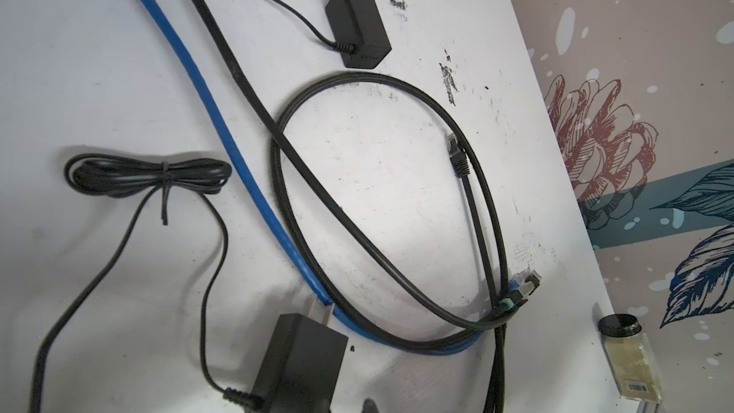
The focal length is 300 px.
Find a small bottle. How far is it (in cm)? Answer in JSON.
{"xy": [634, 366], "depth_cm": 40.4}
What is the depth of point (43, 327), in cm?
11.6
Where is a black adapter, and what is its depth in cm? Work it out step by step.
Location: (356, 22)
Edge pixels: (333, 35), (380, 18)
Span in pixels = sqrt((380 - 333)^2 + (35 - 18)^2) = 50 px
Actual span: about 3.9 cm
Depth = focal length * actual span / span in pixels = 300 * 3.9 / 50 = 23.4 cm
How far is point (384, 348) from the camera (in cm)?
20.7
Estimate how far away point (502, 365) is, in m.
0.26
